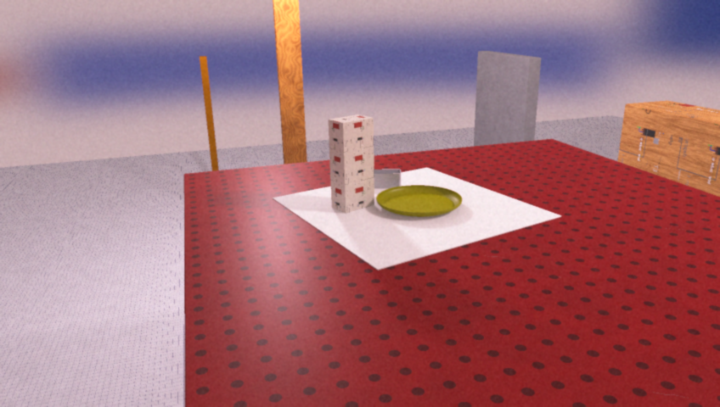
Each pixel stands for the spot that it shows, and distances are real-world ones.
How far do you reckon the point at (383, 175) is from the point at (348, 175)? 17.7 cm
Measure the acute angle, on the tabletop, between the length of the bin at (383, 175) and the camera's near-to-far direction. 88 deg
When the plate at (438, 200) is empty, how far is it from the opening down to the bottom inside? 1.4 cm
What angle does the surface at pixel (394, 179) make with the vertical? 0 deg
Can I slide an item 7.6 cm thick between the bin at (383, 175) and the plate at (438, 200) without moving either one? no
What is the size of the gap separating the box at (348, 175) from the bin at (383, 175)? 7.8 cm
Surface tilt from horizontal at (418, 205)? 0 deg
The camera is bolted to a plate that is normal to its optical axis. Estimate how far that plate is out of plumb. 19 deg
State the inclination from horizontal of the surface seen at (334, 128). 90 deg
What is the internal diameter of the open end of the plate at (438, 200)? 17.2 cm
